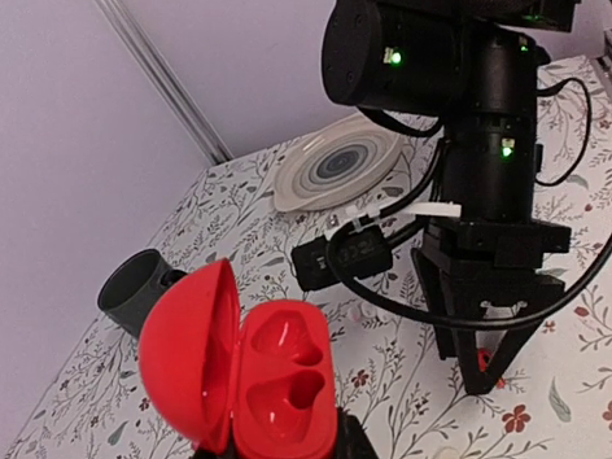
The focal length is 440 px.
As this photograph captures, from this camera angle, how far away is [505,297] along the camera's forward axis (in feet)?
0.662

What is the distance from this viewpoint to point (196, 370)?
81mm

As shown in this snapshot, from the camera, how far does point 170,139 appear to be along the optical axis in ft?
2.632

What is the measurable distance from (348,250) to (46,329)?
523 mm

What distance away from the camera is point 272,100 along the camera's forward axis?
2.502 ft

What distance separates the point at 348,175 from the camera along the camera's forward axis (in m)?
0.534

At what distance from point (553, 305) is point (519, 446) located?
0.329 feet

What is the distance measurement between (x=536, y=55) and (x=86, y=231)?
0.637 metres

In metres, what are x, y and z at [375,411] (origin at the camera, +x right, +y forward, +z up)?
(0.049, 0.291, -0.128)

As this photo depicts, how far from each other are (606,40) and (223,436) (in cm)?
68.4

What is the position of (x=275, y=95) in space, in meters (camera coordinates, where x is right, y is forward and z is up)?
(-0.053, 0.752, 0.236)

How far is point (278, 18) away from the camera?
65.0 cm

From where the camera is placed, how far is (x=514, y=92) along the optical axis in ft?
0.671

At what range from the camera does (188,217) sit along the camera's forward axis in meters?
0.722

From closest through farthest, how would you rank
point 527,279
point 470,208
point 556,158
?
point 527,279, point 470,208, point 556,158

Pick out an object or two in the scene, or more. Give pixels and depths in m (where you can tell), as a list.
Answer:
- red charging case (284,405): 0.089 m
- grey mug (135,285)

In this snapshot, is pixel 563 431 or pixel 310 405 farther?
pixel 563 431

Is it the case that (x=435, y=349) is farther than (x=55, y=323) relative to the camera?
No
